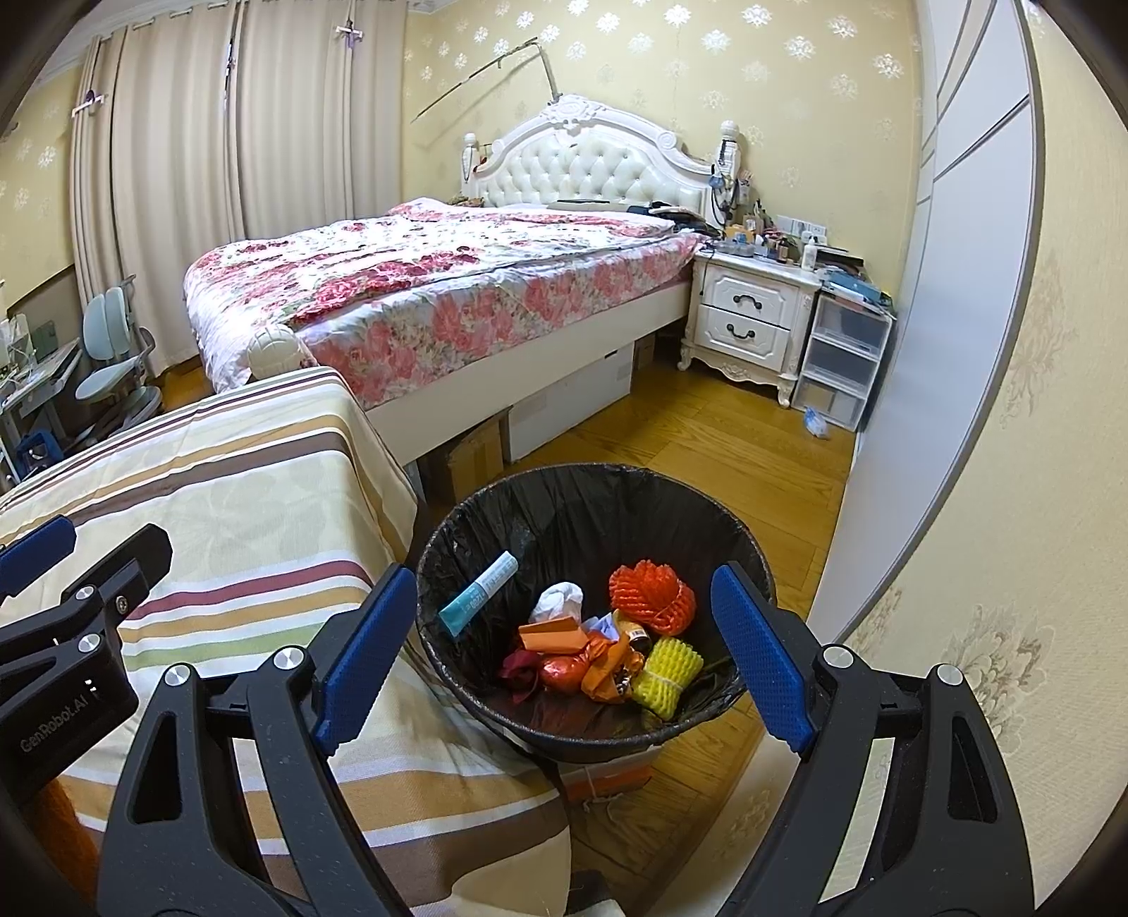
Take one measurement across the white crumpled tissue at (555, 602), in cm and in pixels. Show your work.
Actual size: about 4.2 cm
Opposite edges: (537, 602), (582, 602)
Size in pixels = 582 - 537 = 45 px
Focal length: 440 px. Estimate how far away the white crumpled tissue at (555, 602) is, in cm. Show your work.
Distance = focal length * actual size / size in pixels = 440 * 4.2 / 45 = 41.1 cm
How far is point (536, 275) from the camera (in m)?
1.024
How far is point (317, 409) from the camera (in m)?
0.370
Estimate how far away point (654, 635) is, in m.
0.361
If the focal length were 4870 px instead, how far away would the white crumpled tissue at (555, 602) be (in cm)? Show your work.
Distance = focal length * actual size / size in pixels = 4870 * 4.2 / 45 = 454.5 cm
